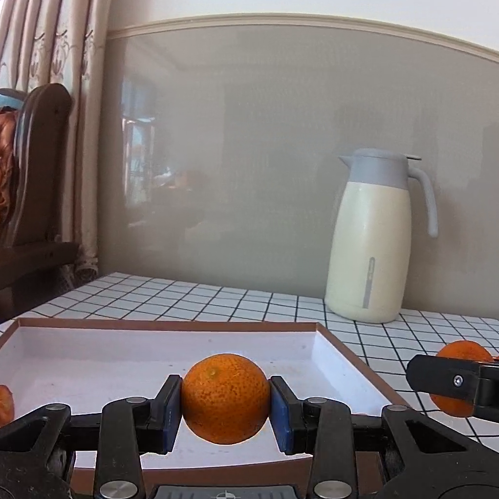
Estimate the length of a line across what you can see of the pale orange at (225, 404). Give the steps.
Actual span ≈ 3.5 cm
Edge pixels: (224, 353), (227, 444)
Span in the image = √((227 − 224)² + (444 − 353)²) = 91 px
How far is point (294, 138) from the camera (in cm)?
63.4
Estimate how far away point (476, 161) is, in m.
0.555
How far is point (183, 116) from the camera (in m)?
0.668
